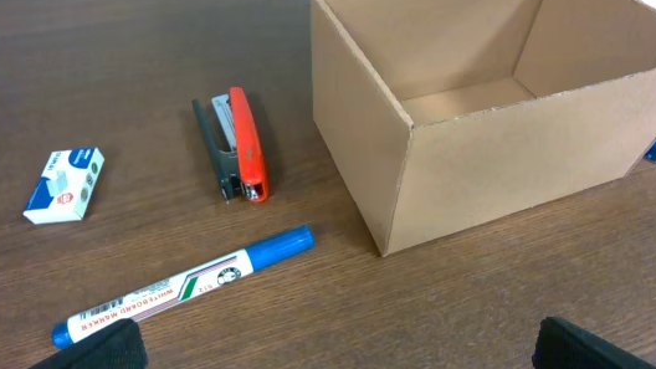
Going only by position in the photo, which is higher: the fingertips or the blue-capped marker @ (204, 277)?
the blue-capped marker @ (204, 277)
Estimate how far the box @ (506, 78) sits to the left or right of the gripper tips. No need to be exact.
6 inches to the right
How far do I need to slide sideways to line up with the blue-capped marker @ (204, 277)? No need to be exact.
3 inches to the left
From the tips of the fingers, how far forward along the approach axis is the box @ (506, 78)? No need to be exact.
around 12 inches
